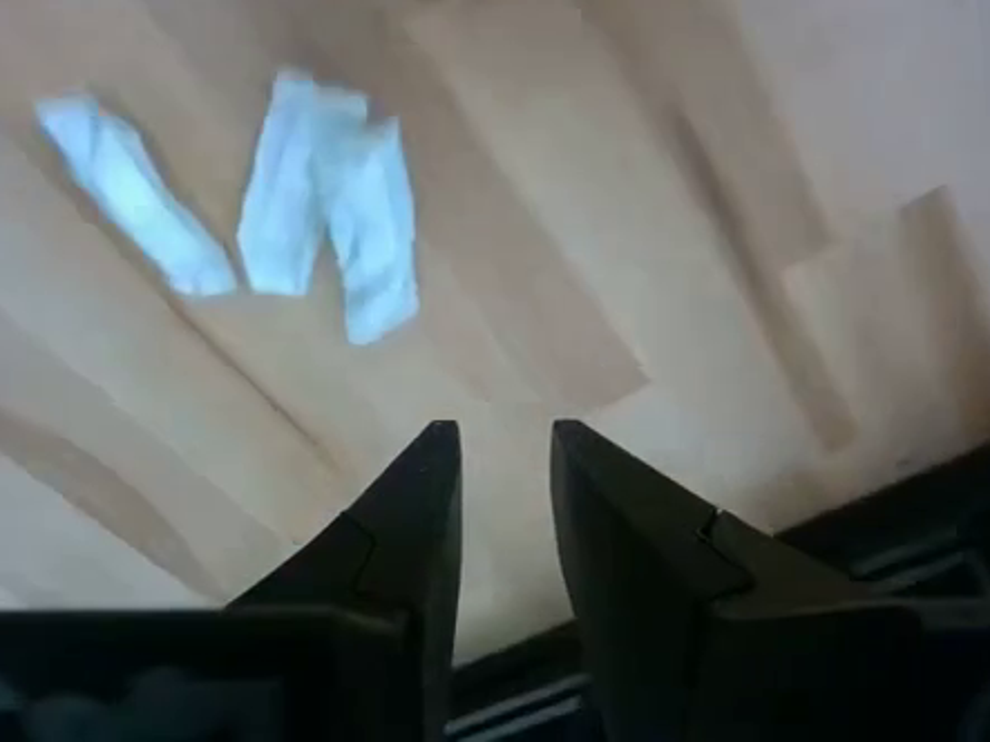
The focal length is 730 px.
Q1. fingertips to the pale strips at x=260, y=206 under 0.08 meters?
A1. no

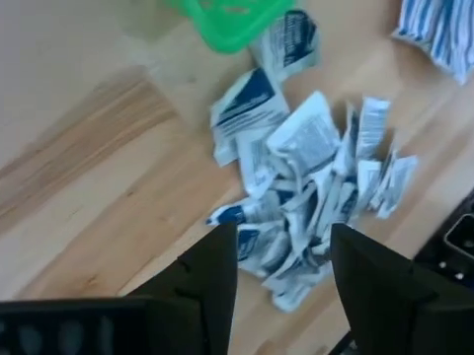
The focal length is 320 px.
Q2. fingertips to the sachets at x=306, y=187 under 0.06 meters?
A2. no

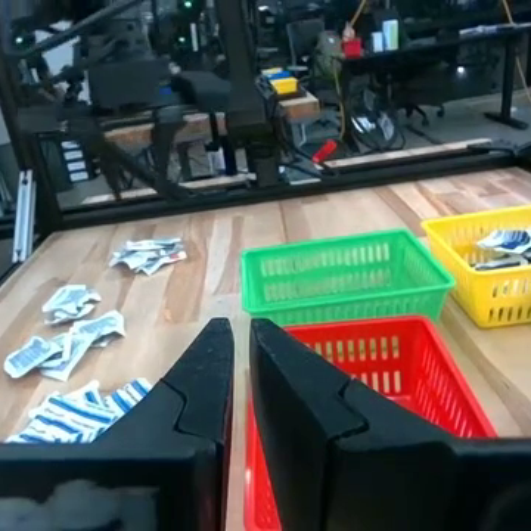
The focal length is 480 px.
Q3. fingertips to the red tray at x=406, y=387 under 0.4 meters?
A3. yes

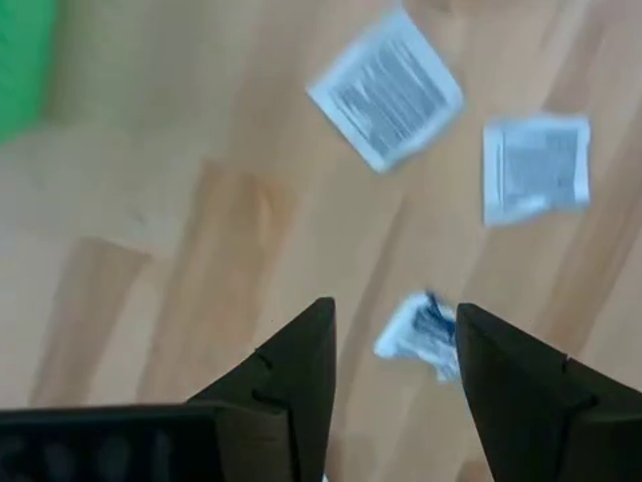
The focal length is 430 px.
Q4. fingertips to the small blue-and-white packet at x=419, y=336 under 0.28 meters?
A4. yes

